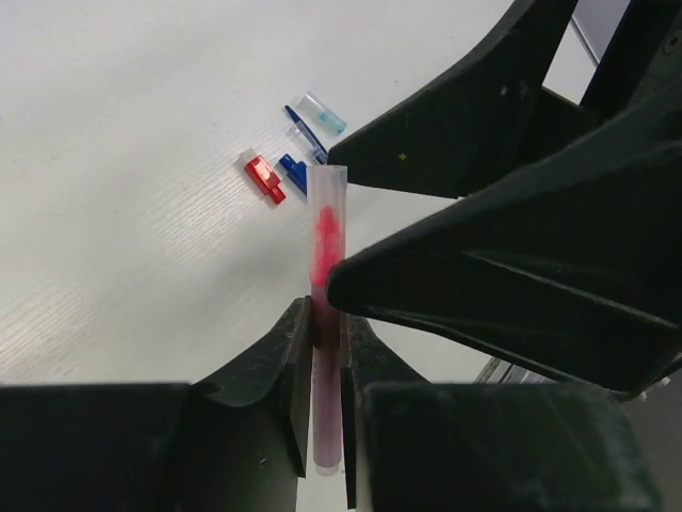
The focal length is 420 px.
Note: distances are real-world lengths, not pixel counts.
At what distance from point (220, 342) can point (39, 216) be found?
12.4 cm

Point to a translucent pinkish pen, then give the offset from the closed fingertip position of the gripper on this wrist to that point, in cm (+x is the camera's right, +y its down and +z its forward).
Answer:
[327, 228], offset (0.1, -2.7, -1.3)

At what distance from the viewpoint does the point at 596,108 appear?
0.148 meters

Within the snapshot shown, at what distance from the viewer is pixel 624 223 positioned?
86mm

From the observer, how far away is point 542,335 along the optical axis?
108mm

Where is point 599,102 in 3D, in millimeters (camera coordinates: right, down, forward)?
(91, -57, 147)

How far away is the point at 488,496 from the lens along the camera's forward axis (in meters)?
0.029

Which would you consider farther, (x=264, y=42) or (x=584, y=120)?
(x=264, y=42)

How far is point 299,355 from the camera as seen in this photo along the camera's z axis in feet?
0.303

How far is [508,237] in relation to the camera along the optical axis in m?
0.093

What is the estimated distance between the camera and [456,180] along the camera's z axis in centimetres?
17.8

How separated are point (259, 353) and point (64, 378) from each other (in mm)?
191

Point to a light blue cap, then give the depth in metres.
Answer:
(322,112), 0.318 metres

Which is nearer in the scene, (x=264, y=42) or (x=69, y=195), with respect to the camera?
(x=69, y=195)

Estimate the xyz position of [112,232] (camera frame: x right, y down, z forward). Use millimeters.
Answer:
(-137, -18, 244)

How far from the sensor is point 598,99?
0.148 m

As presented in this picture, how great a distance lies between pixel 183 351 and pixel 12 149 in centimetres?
14.6

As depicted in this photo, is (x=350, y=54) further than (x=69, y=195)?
Yes

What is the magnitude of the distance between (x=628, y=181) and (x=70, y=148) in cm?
27.2

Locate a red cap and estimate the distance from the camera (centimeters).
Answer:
(261, 177), 28.2 centimeters

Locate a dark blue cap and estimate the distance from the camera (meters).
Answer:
(293,174), 0.294 meters
